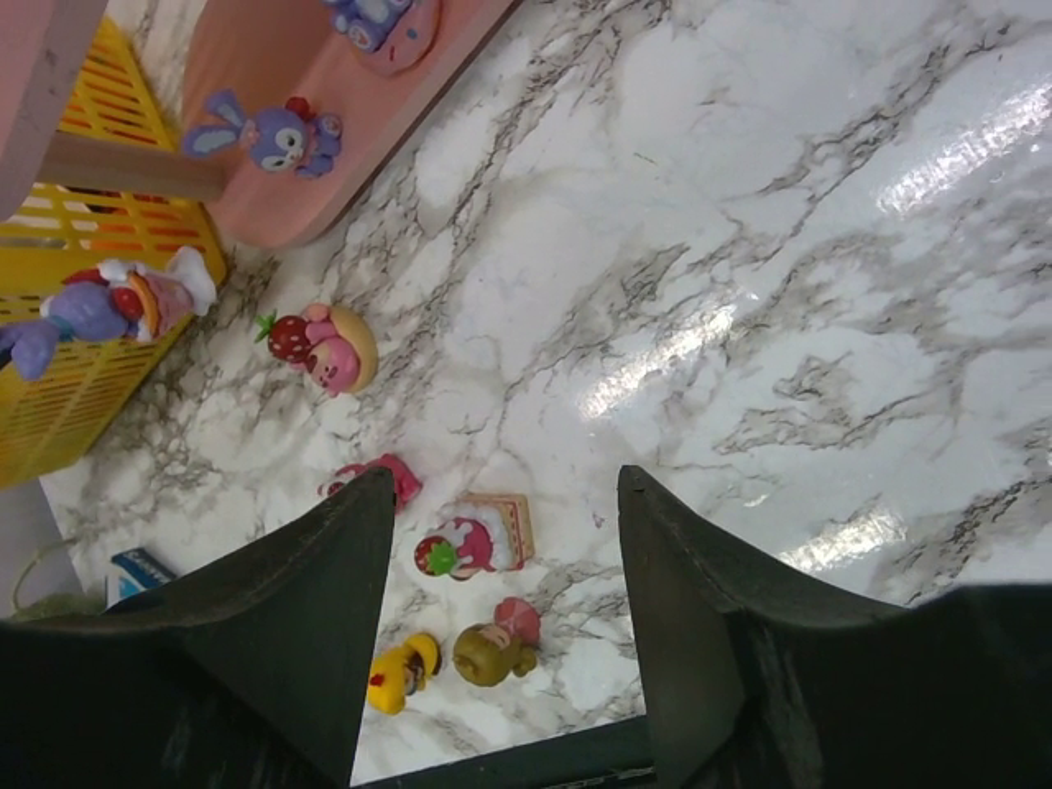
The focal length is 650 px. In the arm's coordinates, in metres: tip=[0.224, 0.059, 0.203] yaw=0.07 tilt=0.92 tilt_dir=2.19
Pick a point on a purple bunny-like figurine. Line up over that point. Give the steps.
Purple bunny-like figurine: at (286, 138)
Going straight down, the gripper lands at: (744, 396)
Gap right in the image ≈ -0.231 m
Gap up in the image ≈ 0.137 m
Image right, in the arm's axes = (cos(yaw), sin(yaw)) = (cos(0.07), sin(0.07)) = (0.998, 0.070)
Image up, in the arm's axes = (-sin(yaw), cos(yaw)) = (-0.070, 0.998)
Move = gap right × image right + gap up × image up = -0.231 × (0.998, 0.070) + 0.137 × (-0.070, 0.998) = (-0.240, 0.121) m
Target = tip + move = (0.224, 0.059) + (-0.240, 0.121) = (-0.016, 0.180) m
Length of the move = √((-0.240)² + 0.121²) = 0.269 m
Lined up already (within 0.02 m)? 0.269 ≥ 0.02, so no
